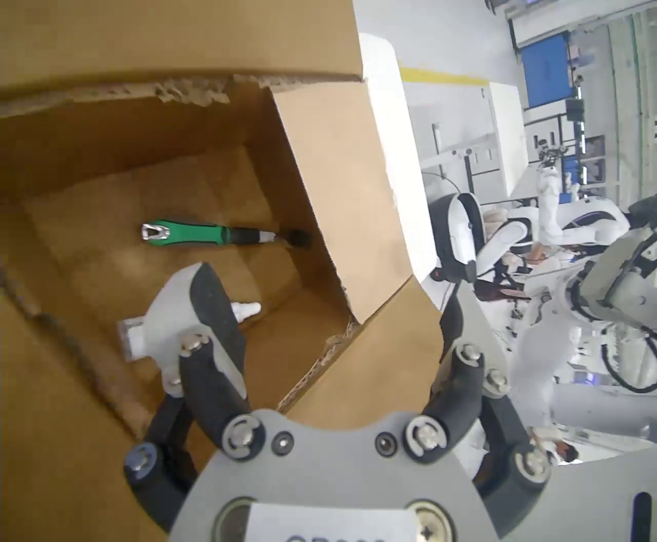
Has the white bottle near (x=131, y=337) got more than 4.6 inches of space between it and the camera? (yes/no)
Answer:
Yes.
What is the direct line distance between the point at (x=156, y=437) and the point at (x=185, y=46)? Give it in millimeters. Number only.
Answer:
192
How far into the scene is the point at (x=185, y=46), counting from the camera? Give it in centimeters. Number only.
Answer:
13.1
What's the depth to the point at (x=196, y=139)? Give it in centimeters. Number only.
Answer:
23.6
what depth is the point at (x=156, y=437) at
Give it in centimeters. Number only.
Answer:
6.8
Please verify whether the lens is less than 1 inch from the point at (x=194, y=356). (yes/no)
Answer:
No.
